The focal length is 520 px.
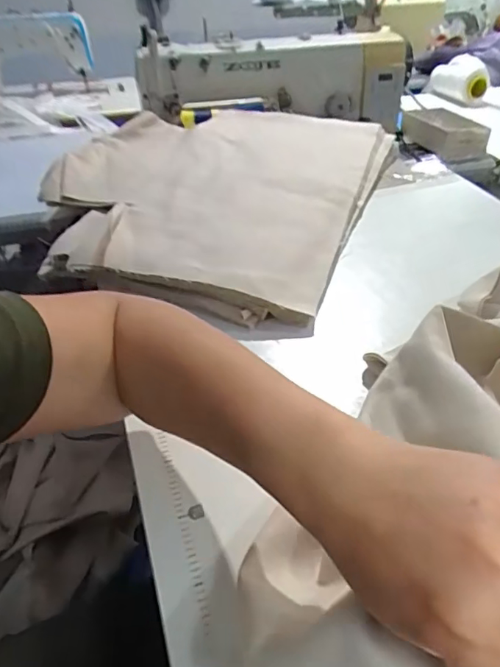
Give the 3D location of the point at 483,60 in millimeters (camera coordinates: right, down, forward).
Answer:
(565, -661, 1263)

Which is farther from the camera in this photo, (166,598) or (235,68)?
(235,68)

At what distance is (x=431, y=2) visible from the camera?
1.31 meters

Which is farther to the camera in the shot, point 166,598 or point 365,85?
point 365,85

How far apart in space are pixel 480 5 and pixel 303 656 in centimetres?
163.8

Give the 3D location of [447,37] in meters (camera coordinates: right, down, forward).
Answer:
(0.558, -0.835, 1.477)

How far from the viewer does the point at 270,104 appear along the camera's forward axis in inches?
37.42

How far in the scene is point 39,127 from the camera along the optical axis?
4.530ft

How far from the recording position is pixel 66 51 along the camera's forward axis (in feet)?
5.46

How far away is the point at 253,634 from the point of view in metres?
0.26

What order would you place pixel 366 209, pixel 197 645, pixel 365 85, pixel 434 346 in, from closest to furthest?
pixel 197 645, pixel 434 346, pixel 366 209, pixel 365 85

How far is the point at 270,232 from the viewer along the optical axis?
1.871 feet

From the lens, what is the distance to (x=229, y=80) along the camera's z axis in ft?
3.00

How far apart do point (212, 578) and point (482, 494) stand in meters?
0.20

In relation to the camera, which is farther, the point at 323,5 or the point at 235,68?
the point at 323,5

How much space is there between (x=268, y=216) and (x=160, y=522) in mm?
357

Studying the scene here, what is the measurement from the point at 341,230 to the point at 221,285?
0.583ft

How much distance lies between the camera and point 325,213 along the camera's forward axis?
0.61 metres

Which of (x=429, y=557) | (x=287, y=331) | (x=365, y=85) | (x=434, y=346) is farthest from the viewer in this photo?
(x=365, y=85)

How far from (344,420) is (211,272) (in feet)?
1.01

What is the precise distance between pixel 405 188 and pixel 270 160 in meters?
0.19

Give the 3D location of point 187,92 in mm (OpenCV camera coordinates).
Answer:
(-117, -447, 970)

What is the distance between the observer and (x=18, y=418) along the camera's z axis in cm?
29.6
